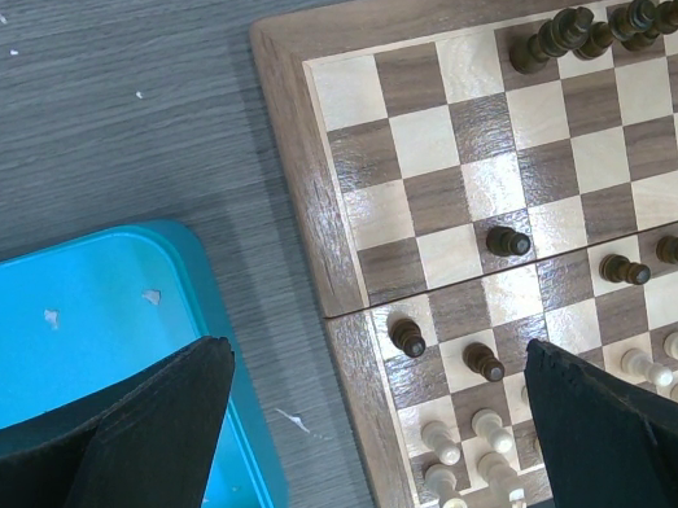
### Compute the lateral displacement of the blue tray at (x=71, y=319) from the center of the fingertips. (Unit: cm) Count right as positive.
-15.7

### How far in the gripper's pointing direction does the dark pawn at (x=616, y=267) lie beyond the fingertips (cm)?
9.8

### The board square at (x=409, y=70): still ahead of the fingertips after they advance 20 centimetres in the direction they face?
No

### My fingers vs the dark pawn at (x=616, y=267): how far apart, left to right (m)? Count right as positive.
+0.126

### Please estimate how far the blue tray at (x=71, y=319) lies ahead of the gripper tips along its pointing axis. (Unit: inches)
2.8

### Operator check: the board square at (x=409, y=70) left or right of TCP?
right

